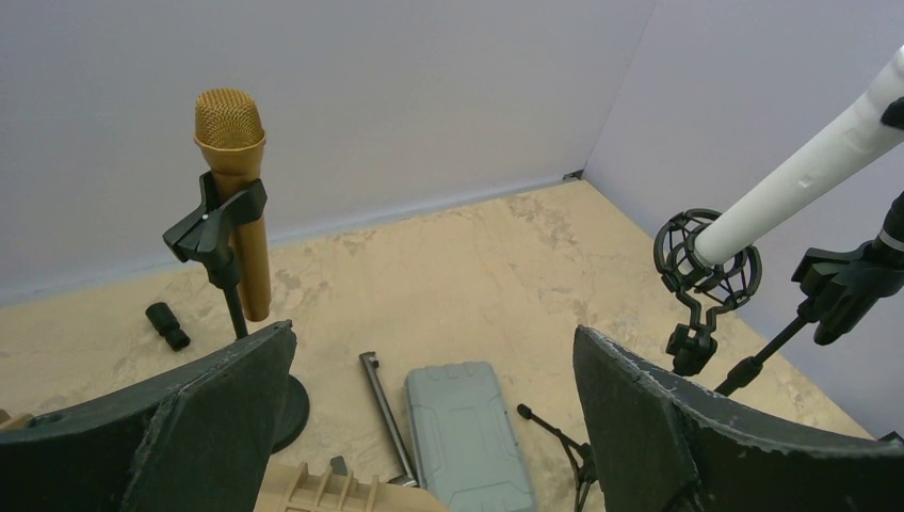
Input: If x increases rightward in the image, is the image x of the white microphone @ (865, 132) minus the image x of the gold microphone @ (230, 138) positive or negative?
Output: positive
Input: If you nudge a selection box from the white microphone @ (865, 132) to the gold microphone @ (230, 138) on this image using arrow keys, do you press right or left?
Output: left
